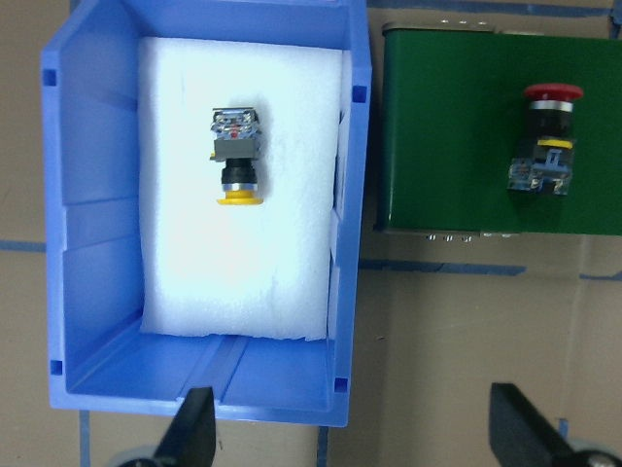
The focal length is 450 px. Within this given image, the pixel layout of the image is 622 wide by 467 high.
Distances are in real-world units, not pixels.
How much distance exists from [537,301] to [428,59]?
9.99 inches

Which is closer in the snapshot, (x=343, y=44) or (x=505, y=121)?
(x=505, y=121)

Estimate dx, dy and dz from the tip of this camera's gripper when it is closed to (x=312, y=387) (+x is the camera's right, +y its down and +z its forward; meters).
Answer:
(-0.013, 0.055, 0.173)

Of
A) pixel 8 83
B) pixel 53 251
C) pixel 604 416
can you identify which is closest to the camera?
pixel 53 251

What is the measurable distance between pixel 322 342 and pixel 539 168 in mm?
230

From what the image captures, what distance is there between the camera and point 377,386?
1.459 feet

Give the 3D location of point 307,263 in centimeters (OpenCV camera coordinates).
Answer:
(-0.5, 2.5, 39.8)

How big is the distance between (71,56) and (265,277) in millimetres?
220

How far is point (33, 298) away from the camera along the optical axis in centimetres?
43.6

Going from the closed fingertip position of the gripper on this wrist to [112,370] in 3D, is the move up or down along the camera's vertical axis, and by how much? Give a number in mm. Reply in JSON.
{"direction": "down", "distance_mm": 44}

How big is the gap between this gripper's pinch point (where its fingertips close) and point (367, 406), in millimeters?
311

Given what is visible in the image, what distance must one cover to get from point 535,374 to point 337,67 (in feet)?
1.136

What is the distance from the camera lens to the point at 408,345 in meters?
0.439

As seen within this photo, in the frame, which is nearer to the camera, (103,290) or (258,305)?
(103,290)

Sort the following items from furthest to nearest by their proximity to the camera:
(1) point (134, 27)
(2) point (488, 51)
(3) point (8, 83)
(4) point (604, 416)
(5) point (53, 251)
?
1. (4) point (604, 416)
2. (3) point (8, 83)
3. (1) point (134, 27)
4. (2) point (488, 51)
5. (5) point (53, 251)

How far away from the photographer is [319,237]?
39.5cm

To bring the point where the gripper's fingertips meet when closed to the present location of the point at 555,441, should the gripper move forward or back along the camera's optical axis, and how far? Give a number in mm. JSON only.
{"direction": "back", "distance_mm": 50}

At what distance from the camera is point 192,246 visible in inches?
15.60

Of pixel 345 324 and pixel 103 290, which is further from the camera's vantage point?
pixel 103 290

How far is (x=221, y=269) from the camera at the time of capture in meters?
0.399

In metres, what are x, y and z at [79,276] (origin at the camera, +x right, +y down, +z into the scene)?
(-0.163, 0.029, 0.313)

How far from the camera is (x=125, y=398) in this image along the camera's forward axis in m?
0.304

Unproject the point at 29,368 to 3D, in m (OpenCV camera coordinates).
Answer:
(-0.281, 0.132, 0.445)

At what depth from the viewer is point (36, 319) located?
0.439 meters

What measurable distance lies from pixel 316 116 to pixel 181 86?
11.7 cm

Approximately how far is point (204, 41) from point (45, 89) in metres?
0.144

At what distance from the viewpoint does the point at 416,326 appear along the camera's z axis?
43.7cm
